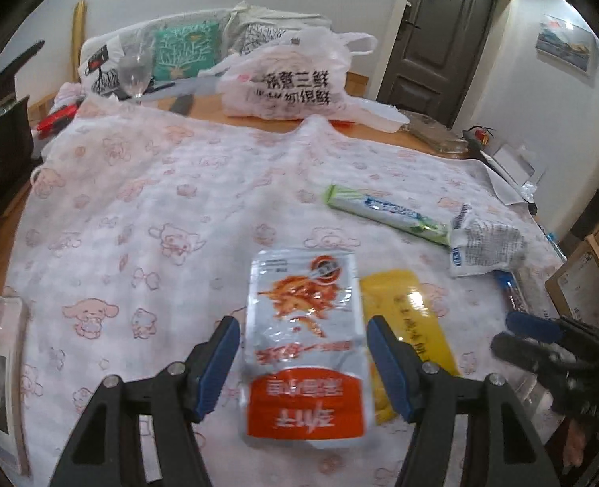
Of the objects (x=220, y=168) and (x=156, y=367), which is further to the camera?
(x=220, y=168)

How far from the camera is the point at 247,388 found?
10.9 centimetres

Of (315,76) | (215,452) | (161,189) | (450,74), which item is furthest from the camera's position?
(450,74)

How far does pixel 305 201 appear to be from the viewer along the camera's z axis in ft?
0.75

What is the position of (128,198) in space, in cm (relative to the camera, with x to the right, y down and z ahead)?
(-16.4, -4.6, 18.9)

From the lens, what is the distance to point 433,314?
0.470 feet

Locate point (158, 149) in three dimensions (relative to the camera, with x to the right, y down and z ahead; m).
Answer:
(-0.176, -0.119, 0.253)

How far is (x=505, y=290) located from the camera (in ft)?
0.62

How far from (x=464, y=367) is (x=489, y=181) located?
0.44 meters

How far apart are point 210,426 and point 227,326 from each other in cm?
5.6

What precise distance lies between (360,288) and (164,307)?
0.402 ft

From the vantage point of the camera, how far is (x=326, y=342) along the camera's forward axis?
12.5cm

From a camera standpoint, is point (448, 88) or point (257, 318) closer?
point (257, 318)

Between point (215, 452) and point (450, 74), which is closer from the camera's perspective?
point (215, 452)

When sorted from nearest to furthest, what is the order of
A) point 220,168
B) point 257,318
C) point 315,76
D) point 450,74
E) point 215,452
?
point 215,452, point 257,318, point 220,168, point 315,76, point 450,74

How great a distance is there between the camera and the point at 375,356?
0.10 m

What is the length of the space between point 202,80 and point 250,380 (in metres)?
1.42

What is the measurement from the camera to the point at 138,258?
0.14 meters

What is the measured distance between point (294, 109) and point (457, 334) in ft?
1.19

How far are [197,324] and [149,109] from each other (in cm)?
28.8

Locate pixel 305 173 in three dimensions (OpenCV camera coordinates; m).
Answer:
(0.006, -0.073, 0.249)

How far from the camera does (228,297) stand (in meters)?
0.14

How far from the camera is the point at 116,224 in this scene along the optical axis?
16.8 centimetres
